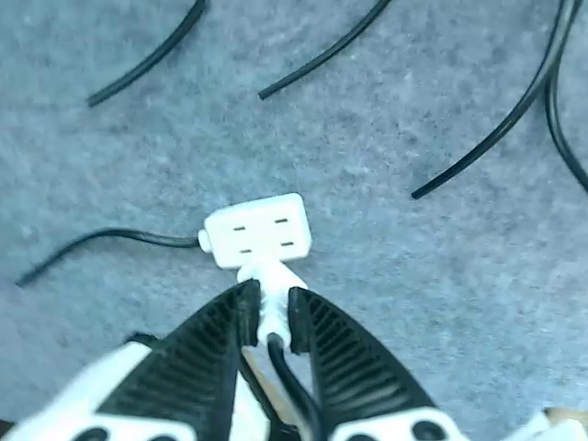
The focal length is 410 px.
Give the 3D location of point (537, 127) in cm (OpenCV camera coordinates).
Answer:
(10.4, -4.2, 18.7)

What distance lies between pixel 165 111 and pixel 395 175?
118 millimetres

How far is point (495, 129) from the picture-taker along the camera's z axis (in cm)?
18.5

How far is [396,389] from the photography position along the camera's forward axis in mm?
87

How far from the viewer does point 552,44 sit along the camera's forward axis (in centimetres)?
17.5

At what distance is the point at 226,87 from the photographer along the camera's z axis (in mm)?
200

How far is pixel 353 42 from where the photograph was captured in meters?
0.19

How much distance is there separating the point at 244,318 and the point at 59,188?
0.563 feet

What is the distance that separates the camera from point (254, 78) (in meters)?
0.20

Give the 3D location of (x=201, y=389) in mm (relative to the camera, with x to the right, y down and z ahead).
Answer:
(-21, 35, 86)

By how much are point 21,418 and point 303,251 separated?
24.9 cm

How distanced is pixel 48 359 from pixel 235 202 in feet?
0.56

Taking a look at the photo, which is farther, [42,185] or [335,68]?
[42,185]

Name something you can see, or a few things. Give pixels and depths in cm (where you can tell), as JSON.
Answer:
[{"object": "white rectangular outlet socket", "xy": [258, 231], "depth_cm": 20.0}, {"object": "white two-prong plug", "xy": [267, 278]}]

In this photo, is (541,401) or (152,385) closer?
(152,385)

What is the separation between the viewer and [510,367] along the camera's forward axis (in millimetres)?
222

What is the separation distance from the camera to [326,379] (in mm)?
90

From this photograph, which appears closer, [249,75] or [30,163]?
[249,75]
